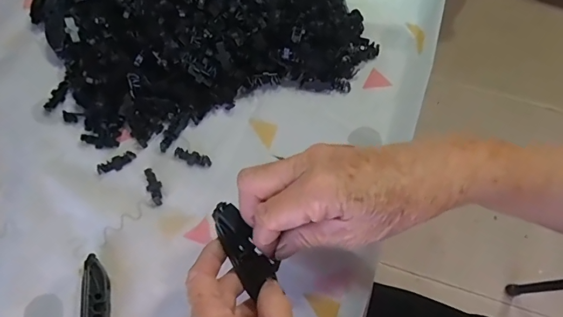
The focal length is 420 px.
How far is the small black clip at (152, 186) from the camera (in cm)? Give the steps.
Edges: (151, 168), (155, 205)
Physical size ≈ 3.4 cm
Apparent size = sqrt((155 - 151)^2 + (205 - 168)^2) = 37 px
Depth = focal length * physical size / apparent size = 420 * 3.4 / 37 = 38.6 cm
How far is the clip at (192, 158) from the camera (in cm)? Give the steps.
Edges: (174, 153), (211, 163)
Physical size ≈ 3.6 cm
Apparent size = sqrt((211 - 174)^2 + (163 - 153)^2) = 38 px
Depth = focal length * physical size / apparent size = 420 * 3.6 / 38 = 39.8 cm
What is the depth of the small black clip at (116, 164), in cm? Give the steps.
Edges: (97, 172), (135, 154)
Physical size ≈ 3.9 cm
Apparent size = sqrt((135 - 97)^2 + (172 - 154)^2) = 42 px
Depth = focal length * physical size / apparent size = 420 * 3.9 / 42 = 39.0 cm
